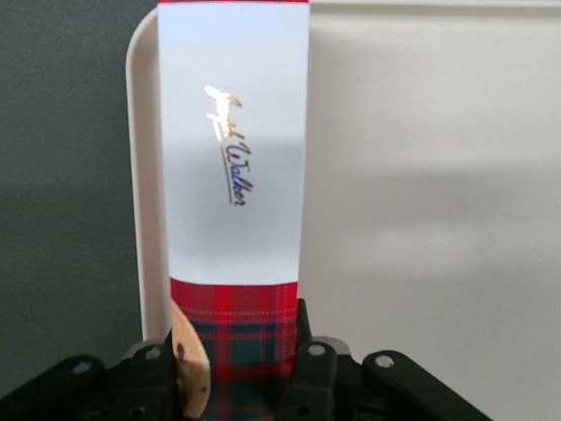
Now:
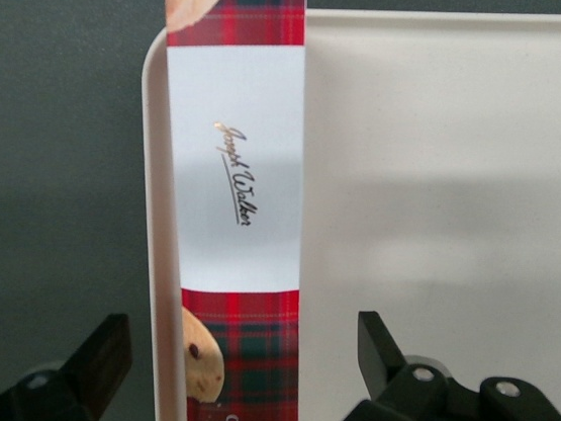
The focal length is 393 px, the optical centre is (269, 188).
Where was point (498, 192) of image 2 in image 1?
[476, 174]
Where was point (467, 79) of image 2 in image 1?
[444, 63]
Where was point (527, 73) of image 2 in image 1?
[501, 57]
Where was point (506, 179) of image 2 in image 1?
[483, 161]
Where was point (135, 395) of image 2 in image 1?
hidden
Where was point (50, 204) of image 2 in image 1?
[37, 192]
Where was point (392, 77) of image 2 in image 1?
[372, 62]
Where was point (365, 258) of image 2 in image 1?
[348, 240]
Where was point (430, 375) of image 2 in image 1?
on the gripper
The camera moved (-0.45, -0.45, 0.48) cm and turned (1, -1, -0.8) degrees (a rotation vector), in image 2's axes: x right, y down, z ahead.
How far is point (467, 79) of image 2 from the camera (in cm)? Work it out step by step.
Match in image 1: (444, 63)
Lens distortion: small
Corrected for the turn = (444, 63) rotated by (-1, 1, 0.8) degrees = (453, 72)
Parallax in x = 453 - 467 = -14 px
Pixels from centre = 453 - 269 = 184 px
Depth = (focal length * move right - pixels from centre * move ahead) / parallax = (393 * (-0.45) - 184 * 0.48) / (-14) = (-176.85 - 88.32) / (-14) = -265.17 / (-14) = 18.9 cm
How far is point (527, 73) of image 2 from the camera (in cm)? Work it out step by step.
Match in image 1: (501, 57)
Lens distortion: small
Corrected for the turn = (501, 57) rotated by (-1, 1, 0.8) degrees = (511, 67)
Parallax in x = 511 - 527 = -16 px
Pixels from centre = 511 - 269 = 242 px
Depth = (focal length * move right - pixels from centre * move ahead) / parallax = (393 * (-0.45) - 242 * 0.48) / (-16) = (-176.85 - 116.16) / (-16) = -293.01 / (-16) = 18.3 cm
